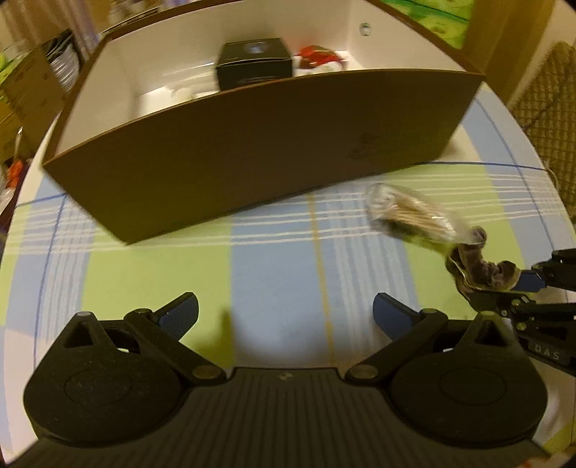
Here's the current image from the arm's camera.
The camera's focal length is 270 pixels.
* **distance pixel column 322, row 421 to pixel column 291, row 338 (inches):** 5.6
* **depth at pixel column 501, row 310 (inches):** 5.6
* **pixel column 363, row 267 camera range (inches):** 8.1
* **pixel column 357, row 304 z-depth (inches):** 7.6
* **camera range to pixel column 403, row 201 (inches):** 7.8
* **which farther pixel column 85, row 128 or pixel column 322, row 421:** pixel column 85, row 128
* **Euclidean distance pixel column 357, row 304 to pixel column 501, row 310 (inches):** 4.6
